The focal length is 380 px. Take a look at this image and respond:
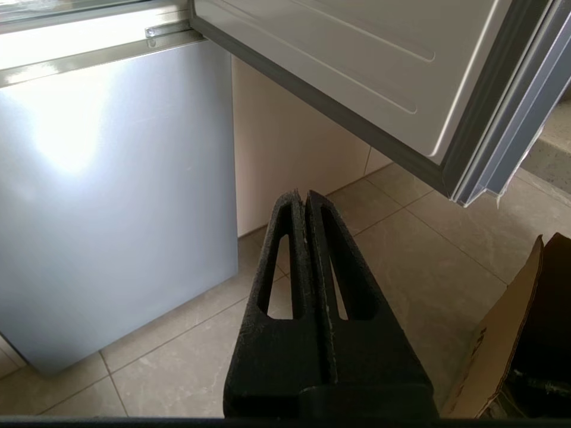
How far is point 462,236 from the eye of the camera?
1421 mm

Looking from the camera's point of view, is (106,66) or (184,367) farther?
(184,367)

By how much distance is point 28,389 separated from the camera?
979mm

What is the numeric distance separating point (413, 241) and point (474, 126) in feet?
3.584

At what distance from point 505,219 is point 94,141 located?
143.5 centimetres

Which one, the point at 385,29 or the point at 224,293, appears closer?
the point at 385,29

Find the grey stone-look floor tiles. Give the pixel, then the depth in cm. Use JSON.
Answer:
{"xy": [411, 249], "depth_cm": 137.2}

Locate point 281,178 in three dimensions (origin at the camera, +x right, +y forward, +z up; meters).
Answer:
(-0.013, 1.224, 0.113)

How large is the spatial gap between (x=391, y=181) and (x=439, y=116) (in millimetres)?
1273

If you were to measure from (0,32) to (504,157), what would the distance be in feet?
2.333

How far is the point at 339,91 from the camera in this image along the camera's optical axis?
47.5cm

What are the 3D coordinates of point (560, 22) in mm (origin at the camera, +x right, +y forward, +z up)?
(204, 294, 142)

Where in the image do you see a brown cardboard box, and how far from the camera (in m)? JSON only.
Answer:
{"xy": [508, 338], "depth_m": 0.802}

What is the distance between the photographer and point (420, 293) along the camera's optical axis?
1.246 metres

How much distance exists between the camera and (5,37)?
573 millimetres

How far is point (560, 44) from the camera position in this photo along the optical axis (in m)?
0.310

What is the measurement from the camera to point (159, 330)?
3.655 ft

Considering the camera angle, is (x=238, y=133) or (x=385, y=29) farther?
(x=238, y=133)

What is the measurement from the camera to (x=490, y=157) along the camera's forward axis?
14.67 inches
